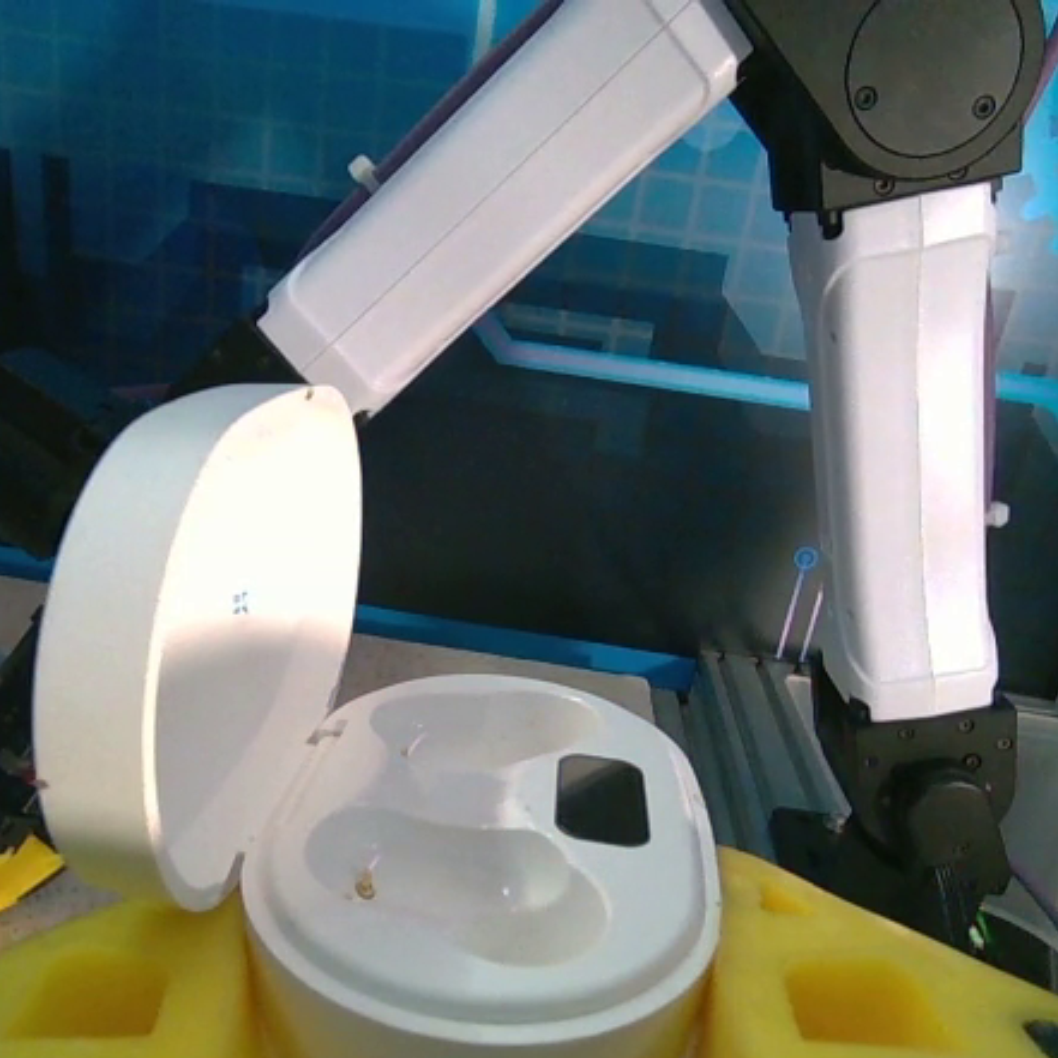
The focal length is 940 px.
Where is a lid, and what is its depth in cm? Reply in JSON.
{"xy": [197, 612], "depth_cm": 8.2}
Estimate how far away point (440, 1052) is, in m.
0.06
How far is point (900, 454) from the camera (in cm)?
33.0
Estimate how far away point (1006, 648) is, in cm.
72.0
